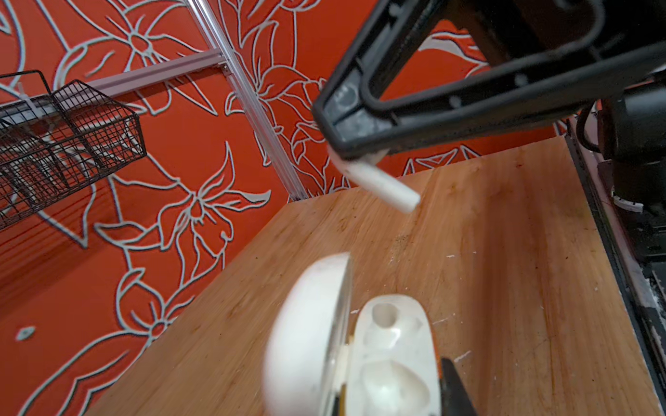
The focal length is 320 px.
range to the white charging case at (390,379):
0.07 m.
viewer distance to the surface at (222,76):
0.88 m.
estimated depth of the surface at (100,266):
0.62 m.
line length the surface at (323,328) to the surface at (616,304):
0.33 m.
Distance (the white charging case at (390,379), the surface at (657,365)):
0.29 m.
